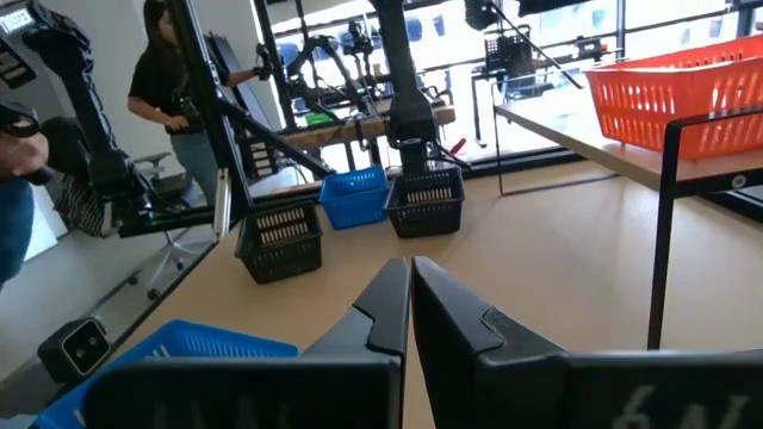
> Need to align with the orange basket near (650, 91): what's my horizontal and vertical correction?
Right: 6.3 in, then up: 1.7 in.
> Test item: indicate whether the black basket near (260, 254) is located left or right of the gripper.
Left.
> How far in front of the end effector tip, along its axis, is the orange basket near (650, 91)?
6.3 in.
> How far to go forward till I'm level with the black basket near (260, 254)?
14.3 in.
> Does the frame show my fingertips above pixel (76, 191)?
No.
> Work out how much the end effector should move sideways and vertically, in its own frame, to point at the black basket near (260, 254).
Left: 6.7 in, then down: 6.8 in.
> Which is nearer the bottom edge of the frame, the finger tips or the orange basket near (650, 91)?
The finger tips.
